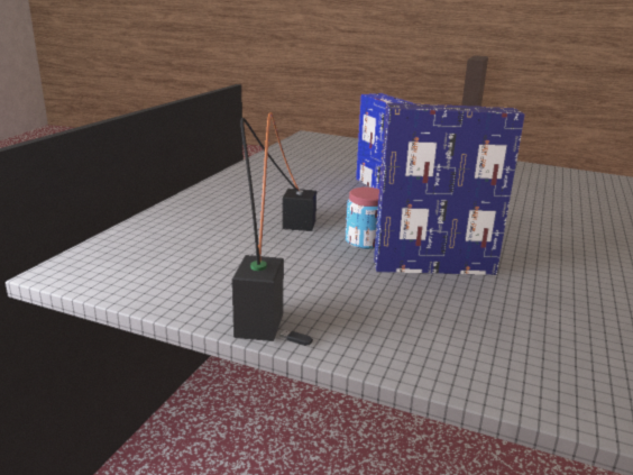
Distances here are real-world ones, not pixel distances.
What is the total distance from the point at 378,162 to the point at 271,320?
0.67 meters

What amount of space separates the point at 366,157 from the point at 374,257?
0.43m

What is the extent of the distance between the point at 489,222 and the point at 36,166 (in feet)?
3.10

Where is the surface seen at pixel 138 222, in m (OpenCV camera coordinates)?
(-0.359, -0.030, 1.153)

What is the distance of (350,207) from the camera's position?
1.05 m

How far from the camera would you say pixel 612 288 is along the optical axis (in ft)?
3.14

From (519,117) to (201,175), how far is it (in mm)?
1166

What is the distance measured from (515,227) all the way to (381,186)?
0.40m

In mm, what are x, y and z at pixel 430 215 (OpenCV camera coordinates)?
(194, -38, 941)

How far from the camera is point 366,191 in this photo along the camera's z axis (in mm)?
1065

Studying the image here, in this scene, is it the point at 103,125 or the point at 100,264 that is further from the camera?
the point at 103,125

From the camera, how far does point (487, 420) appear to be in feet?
2.20

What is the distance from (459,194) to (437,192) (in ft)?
0.13

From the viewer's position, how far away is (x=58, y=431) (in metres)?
1.45

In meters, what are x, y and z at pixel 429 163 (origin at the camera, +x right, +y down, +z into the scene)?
(0.185, -0.121, 0.903)

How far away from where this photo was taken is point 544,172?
1.56 metres

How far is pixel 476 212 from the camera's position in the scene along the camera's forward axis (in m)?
0.94

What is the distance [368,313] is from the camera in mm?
865

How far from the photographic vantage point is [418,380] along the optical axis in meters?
0.72
